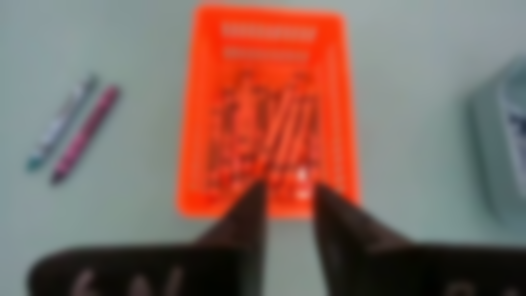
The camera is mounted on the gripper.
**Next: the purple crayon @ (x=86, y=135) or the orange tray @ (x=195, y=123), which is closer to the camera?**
The orange tray, it seems.

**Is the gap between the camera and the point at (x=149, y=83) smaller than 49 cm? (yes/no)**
Yes.

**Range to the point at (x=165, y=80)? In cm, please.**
It's roughly 23.8 cm from the lens.

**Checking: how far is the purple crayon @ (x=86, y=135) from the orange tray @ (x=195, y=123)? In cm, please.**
10.3 cm

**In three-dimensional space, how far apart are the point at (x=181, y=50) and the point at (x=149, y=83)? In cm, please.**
Around 4.3 cm.

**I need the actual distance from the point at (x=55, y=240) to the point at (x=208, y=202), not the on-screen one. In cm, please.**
Approximately 11.8 cm.

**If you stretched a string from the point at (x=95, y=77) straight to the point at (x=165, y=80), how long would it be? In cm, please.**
My estimate is 6.0 cm.

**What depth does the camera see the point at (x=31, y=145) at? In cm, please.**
I'd say 21.4 cm.

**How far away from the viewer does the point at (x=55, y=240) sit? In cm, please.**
Estimated at 19.9 cm.

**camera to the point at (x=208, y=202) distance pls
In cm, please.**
Its depth is about 20.4 cm.

